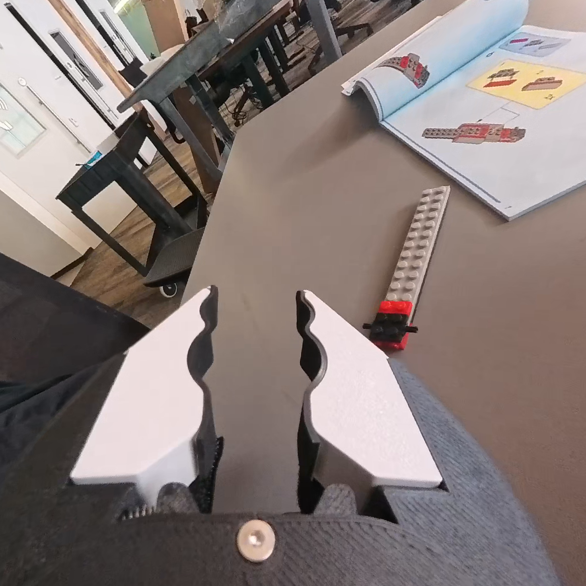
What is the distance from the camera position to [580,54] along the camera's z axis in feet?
0.853

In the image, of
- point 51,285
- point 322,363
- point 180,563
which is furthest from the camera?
point 51,285

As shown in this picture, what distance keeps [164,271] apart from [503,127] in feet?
1.421

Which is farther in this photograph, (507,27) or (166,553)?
(507,27)

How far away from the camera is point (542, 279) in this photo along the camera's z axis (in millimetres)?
166

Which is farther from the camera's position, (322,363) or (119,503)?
(322,363)

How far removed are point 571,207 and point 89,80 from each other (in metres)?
6.416

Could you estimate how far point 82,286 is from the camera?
3.172 meters

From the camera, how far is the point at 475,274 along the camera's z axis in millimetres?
184

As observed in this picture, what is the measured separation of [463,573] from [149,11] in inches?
114.91

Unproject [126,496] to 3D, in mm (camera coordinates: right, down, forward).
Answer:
(-32, 39, 53)

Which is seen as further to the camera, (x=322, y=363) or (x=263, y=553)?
(x=322, y=363)

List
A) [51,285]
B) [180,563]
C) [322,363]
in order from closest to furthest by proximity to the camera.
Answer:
[180,563] → [322,363] → [51,285]

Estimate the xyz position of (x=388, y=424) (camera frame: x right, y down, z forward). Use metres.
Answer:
(0.021, 0.032, 0.075)

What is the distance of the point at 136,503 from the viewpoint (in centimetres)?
5.6

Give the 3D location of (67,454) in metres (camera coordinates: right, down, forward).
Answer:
(-0.047, 0.034, 0.058)

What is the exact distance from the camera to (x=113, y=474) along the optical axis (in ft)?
0.183

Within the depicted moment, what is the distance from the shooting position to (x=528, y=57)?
28.8 centimetres

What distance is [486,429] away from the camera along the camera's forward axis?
13.5cm

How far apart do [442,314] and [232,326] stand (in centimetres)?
14.9

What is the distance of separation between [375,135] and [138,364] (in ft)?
1.069

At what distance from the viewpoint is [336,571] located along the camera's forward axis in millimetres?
45

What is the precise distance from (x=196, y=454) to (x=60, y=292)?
72.1 cm
